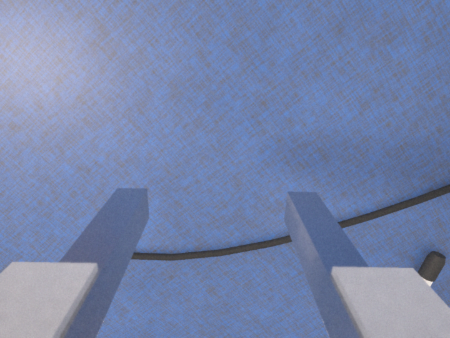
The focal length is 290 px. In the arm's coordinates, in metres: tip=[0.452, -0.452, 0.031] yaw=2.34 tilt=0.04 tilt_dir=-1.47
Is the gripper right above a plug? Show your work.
Plug: at (432, 266)
Spot straight below the gripper: (222, 145)
Gap right in the picture ≈ 0.196 m
Gap up in the picture ≈ -0.105 m
Picture right, in the arm's axes = (cos(yaw), sin(yaw)) = (cos(2.34), sin(2.34)) = (-0.696, 0.718)
Picture up, in the arm's axes = (-sin(yaw), cos(yaw)) = (-0.718, -0.696)
Move = gap right · picture right + gap up · picture up = 0.196 · (-0.696, 0.718) + (-0.105) · (-0.718, -0.696) = (-0.061, 0.214) m
Goal = tip + move = (0.452, -0.452) + (-0.061, 0.214) = (0.391, -0.238) m
Length of the move = √((-0.061)² + 0.214²) = 0.223 m
Lined up (within 0.02 m)? 0.223 ≥ 0.02, so no
